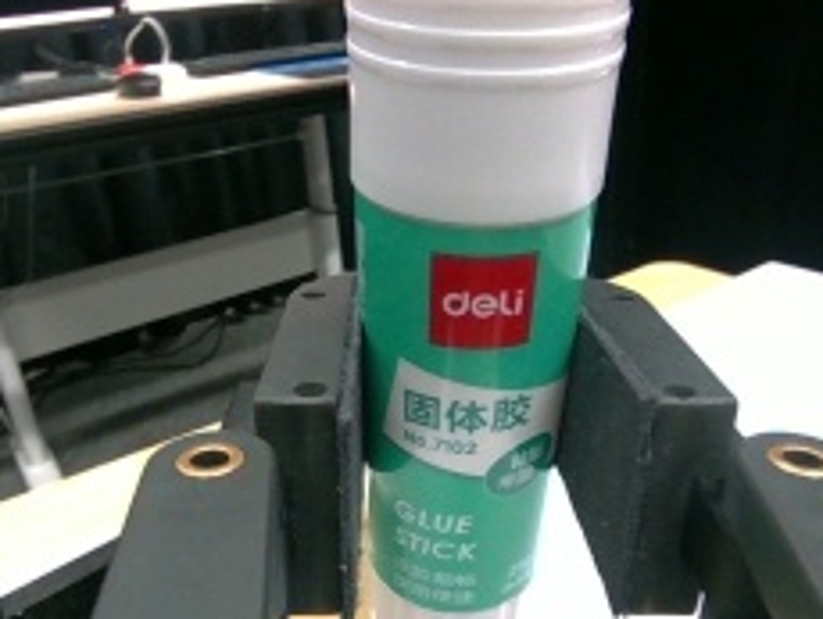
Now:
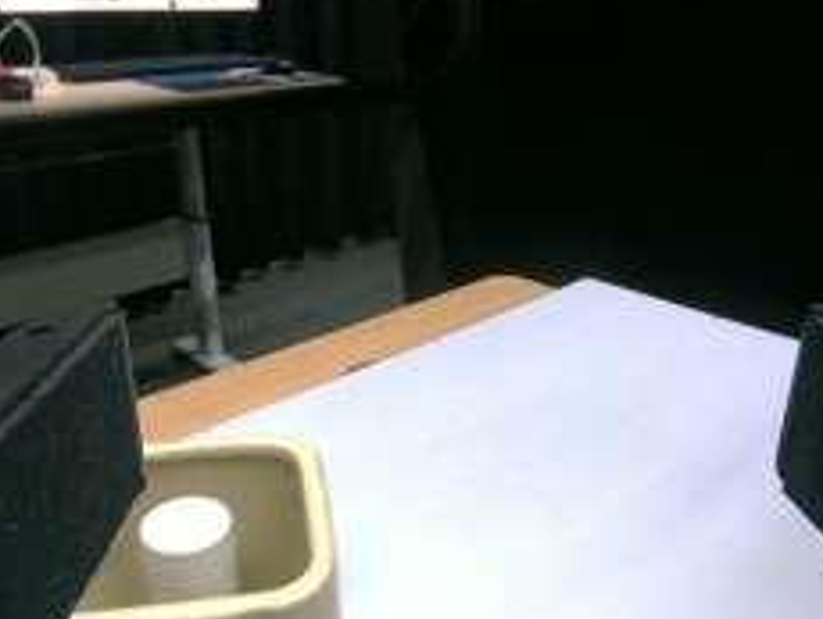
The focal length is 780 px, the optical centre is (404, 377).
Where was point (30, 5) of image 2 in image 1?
[160, 3]
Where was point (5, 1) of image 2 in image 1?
[136, 1]
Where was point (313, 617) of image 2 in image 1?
out of view
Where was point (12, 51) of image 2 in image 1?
[144, 50]
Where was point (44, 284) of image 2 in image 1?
[177, 280]
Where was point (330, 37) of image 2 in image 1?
hidden
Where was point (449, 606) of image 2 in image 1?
out of view
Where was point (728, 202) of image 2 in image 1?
out of view
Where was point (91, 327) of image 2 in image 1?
on the gripper
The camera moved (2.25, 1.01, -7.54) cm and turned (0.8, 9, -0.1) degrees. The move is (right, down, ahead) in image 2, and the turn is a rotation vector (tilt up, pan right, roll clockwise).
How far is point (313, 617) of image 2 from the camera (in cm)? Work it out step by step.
Match in image 1: out of view, so can't triangulate
Estimated depth ≈ 19.6 cm
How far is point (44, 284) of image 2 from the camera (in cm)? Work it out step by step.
Match in image 1: (177, 280)
Lens distortion: small
With the camera's turn undone = (177, 280) rotated by (-0.8, -9, 0.1) degrees = (37, 285)
Disparity in x = 37 − 44 = -7 px, too small to triangulate
Estimated depth ≈ 166.5 cm
